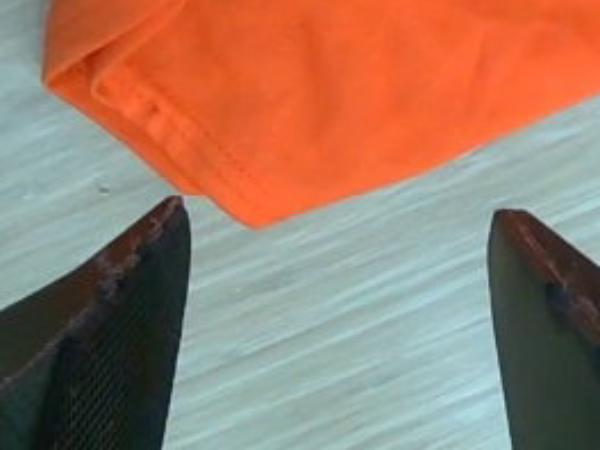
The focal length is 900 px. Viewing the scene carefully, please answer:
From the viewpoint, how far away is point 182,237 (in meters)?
0.142

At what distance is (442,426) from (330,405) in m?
0.050

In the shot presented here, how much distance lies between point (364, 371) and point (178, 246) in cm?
22.8

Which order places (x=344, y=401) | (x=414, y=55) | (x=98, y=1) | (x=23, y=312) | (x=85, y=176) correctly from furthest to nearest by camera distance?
(x=344, y=401), (x=85, y=176), (x=414, y=55), (x=98, y=1), (x=23, y=312)

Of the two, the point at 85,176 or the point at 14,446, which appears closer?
the point at 14,446

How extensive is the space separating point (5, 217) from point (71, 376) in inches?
8.91

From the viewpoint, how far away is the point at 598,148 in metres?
0.318

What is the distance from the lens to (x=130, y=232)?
0.433ft

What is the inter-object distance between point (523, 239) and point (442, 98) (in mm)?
166

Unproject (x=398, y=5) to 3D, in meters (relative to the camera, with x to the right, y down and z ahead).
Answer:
(0.030, -0.068, 0.269)

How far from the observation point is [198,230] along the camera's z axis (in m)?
0.312

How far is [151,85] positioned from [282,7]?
0.046m

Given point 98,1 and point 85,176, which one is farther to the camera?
point 85,176

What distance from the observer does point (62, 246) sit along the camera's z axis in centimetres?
30.9

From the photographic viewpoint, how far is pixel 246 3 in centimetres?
26.2

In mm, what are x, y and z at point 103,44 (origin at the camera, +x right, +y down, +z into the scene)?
(-55, -51, 250)

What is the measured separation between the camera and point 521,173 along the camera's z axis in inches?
12.56

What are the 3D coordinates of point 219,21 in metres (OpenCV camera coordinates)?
(-0.024, -0.061, 0.263)

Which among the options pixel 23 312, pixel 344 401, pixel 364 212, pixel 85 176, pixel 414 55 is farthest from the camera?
pixel 344 401

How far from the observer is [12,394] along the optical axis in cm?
7.5

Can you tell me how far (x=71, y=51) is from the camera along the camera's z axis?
9.83 inches

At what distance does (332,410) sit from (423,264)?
7.2 centimetres

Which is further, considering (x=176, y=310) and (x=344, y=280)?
(x=344, y=280)
